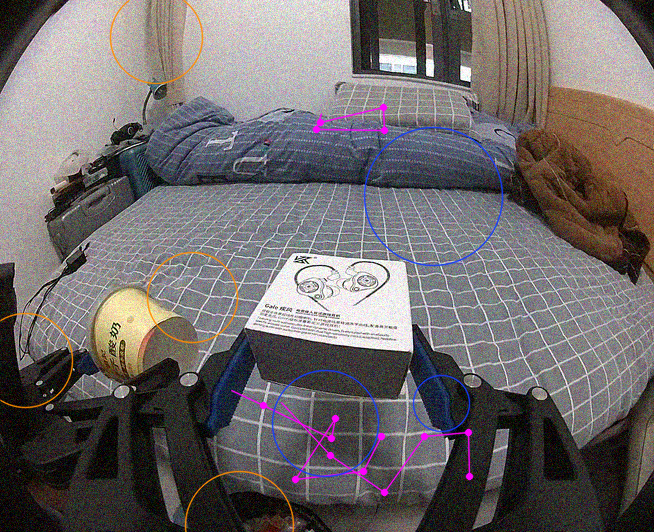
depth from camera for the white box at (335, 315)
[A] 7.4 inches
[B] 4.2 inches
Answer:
[B]
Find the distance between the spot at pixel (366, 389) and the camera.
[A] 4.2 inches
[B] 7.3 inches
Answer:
[A]
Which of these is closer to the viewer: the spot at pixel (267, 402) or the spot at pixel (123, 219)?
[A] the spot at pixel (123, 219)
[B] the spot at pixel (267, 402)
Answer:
[B]
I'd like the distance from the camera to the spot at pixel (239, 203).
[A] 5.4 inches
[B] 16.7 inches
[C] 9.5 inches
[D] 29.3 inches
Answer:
[D]
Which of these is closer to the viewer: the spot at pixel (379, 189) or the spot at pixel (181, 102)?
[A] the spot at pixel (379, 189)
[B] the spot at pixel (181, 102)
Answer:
[A]
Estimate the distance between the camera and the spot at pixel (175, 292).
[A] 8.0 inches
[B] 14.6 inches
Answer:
[B]
